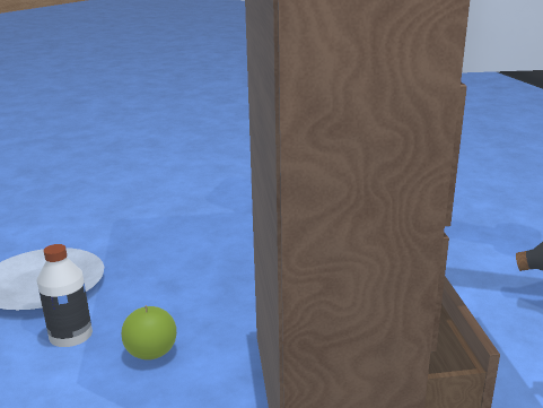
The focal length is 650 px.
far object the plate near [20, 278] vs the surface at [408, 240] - The plate near [20, 278]
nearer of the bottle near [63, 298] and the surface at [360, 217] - The surface at [360, 217]
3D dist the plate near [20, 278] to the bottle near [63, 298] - 25 cm
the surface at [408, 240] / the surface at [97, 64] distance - 233 cm
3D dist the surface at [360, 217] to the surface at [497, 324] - 52 cm
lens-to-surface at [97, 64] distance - 270 cm
